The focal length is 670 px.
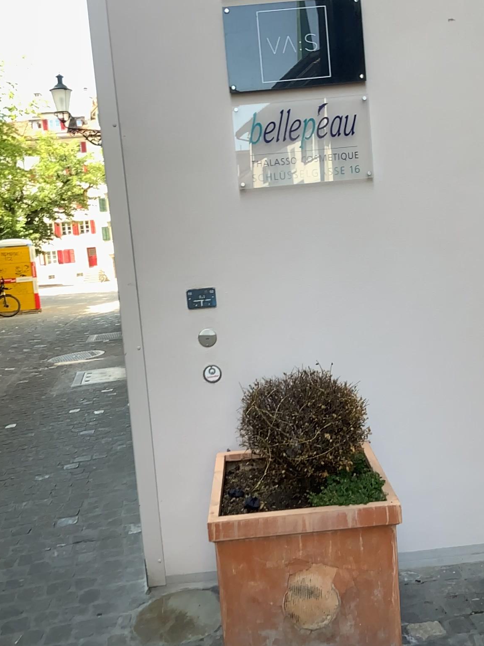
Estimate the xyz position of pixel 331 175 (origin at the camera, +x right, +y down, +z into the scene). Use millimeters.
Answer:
(334, -551, 2479)

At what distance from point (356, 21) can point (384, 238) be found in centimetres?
80

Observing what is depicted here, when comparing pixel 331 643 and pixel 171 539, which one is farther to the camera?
pixel 171 539

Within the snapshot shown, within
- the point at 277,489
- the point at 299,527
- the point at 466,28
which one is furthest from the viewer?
the point at 466,28

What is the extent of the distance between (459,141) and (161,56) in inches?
45.3

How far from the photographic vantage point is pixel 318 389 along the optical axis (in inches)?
81.6

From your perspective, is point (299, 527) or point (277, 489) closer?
point (299, 527)

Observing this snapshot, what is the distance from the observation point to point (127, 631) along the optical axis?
241 cm

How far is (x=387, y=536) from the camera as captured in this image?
197 cm

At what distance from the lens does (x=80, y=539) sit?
3.17m

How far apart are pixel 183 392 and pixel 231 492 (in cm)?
48

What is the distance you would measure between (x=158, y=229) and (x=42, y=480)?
2143 millimetres

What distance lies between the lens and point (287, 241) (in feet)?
8.23

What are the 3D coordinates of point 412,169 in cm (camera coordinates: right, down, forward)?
(64, -58, 247)

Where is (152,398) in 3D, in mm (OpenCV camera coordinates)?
(-339, 286, 2567)

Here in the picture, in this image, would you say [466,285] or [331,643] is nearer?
[331,643]

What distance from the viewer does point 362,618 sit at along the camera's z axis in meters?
2.00

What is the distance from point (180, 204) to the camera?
98.5 inches

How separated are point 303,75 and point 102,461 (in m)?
2.77

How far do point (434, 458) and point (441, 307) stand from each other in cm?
59

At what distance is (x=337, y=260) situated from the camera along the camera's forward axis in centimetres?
252

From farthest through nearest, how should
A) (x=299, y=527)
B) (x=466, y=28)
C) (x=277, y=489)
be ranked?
(x=466, y=28), (x=277, y=489), (x=299, y=527)

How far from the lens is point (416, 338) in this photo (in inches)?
100
